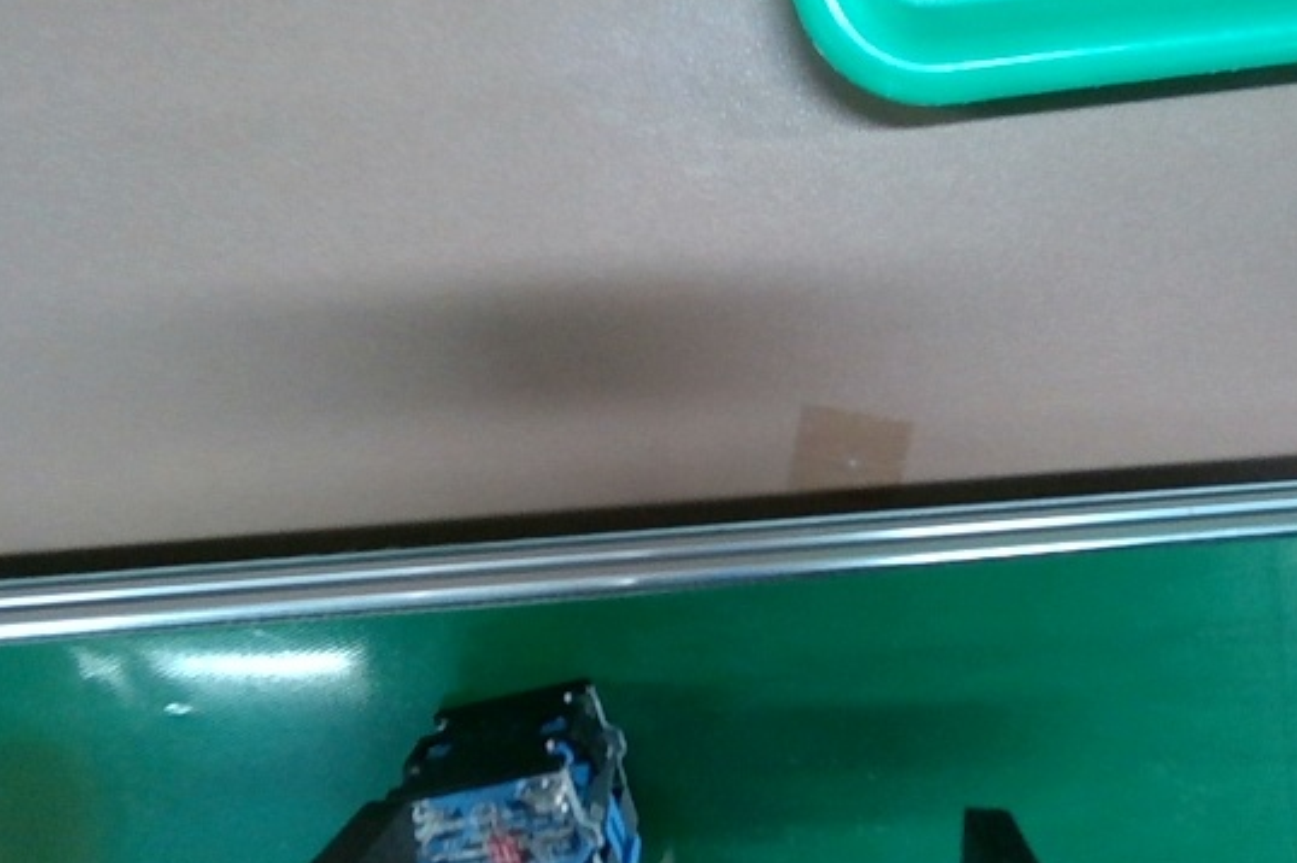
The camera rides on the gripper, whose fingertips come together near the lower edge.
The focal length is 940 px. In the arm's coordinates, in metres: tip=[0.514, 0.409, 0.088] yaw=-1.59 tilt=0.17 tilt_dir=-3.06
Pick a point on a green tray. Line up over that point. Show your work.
Green tray: pixel (931, 6)
Going straight down, the gripper lands at: (701, 749)
Offset right in the picture ≈ 0.052 m
Offset up in the picture ≈ 0.149 m
Picture right, in the arm's axes = (cos(yaw), sin(yaw)) = (cos(-1.59), sin(-1.59)) = (-0.019, -1.000)
Picture up, in the arm's axes = (-sin(yaw), cos(yaw)) = (1.000, -0.019)
Move = offset right · picture right + offset up · picture up = 0.052 · (-0.019, -1.000) + 0.149 · (1.000, -0.019) = (0.148, -0.055) m
Goal = tip + move = (0.514, 0.409) + (0.148, -0.055) = (0.662, 0.354) m
Length of the move = √(0.148² + (-0.055)²) = 0.158 m
Lined up before moving (within 0.02 m)? 0.158 ≥ 0.02, so no
